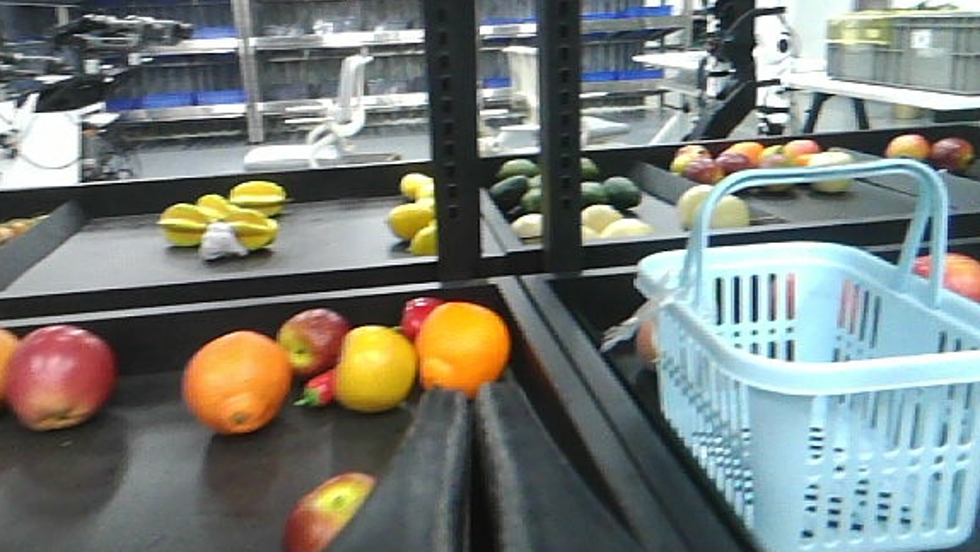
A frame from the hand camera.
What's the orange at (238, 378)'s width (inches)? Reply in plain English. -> The real-world width of the orange at (238, 378) is close to 3.7 in.
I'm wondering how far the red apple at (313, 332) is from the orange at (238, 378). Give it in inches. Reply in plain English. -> In the real scene, the orange at (238, 378) and the red apple at (313, 332) are separated by 4.8 in, point to point.
